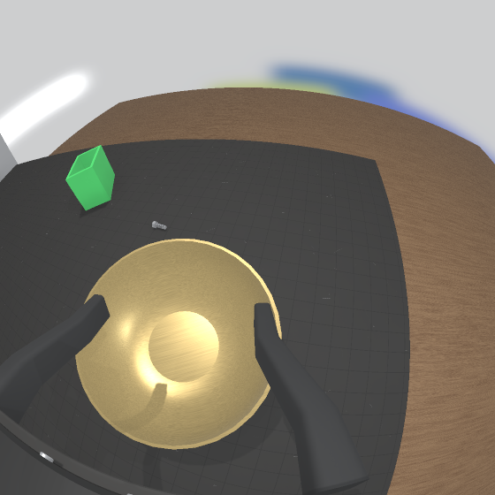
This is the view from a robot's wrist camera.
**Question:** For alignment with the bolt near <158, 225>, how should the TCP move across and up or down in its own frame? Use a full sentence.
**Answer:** Lining up the fingers on the bolt near <158, 225> means moving them 8.1cm to the left and 0.6cm up.

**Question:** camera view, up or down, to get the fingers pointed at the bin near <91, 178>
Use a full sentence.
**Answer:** In the wrist camera image, pointing straight at the bin near <91, 178> requires the gripper to move up.

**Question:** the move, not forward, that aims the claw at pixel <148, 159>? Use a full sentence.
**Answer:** Aligning the claw with pixel <148, 159> in the gripper's own frame takes 17.1cm to the left and 11.4cm up.

